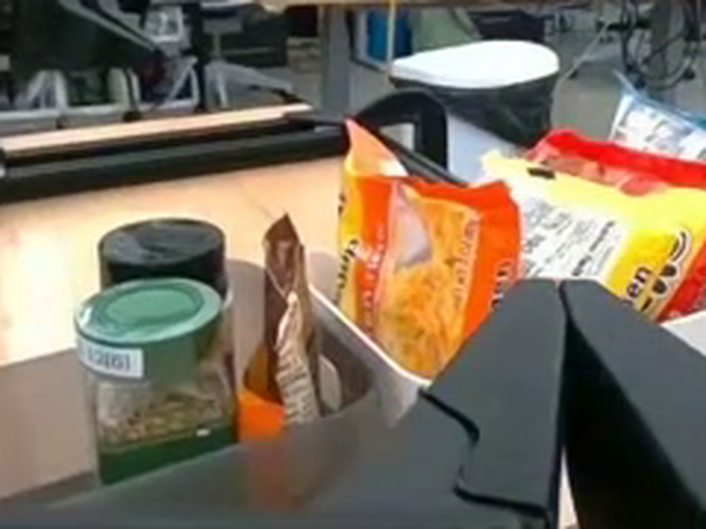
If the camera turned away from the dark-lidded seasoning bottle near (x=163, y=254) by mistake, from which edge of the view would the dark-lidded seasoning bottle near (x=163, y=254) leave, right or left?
Left
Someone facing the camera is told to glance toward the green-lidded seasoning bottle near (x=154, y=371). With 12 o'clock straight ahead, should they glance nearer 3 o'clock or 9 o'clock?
3 o'clock
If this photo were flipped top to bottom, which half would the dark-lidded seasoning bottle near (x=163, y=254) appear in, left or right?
Left
